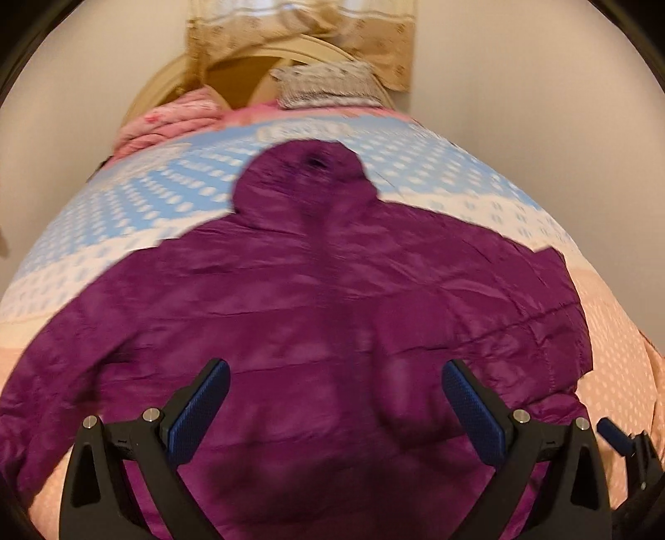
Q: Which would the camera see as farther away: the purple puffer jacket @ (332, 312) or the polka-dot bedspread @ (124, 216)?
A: polka-dot bedspread
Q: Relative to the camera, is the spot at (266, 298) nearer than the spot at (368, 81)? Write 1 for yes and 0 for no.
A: 1
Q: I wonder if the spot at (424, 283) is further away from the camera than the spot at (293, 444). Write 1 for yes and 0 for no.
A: 1
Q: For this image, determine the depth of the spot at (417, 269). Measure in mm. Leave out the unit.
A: 244
